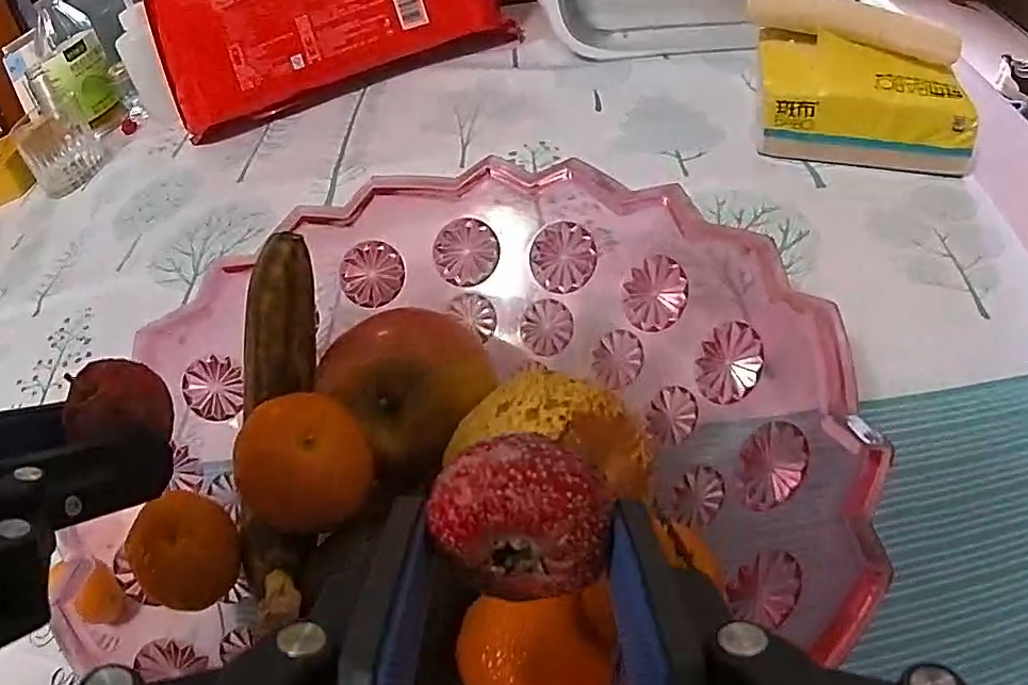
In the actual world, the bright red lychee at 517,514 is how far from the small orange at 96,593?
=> roughly 170mm
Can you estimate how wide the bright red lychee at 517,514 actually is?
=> roughly 31mm
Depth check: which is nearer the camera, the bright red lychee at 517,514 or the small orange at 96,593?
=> the bright red lychee
